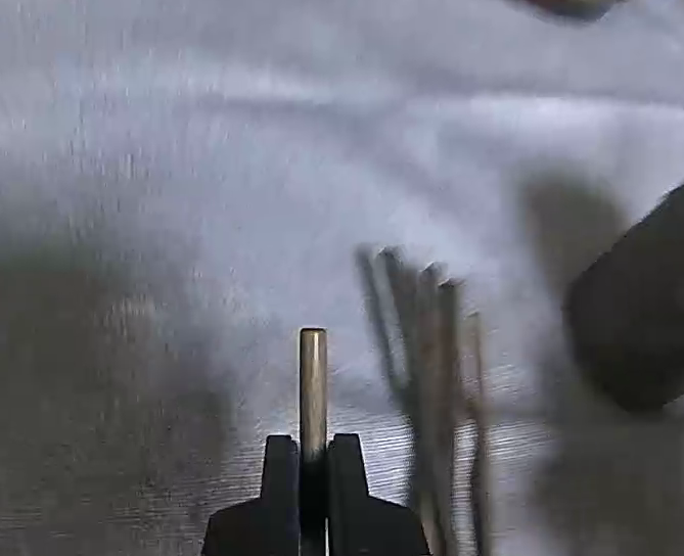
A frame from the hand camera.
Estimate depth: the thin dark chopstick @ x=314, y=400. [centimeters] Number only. 13.0
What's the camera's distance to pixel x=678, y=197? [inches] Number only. 8.7
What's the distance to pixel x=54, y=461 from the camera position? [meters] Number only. 0.181
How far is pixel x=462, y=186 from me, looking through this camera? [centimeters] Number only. 29.3
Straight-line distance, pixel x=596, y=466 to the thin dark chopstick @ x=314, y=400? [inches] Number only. 6.6
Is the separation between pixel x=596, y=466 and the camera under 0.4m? Yes
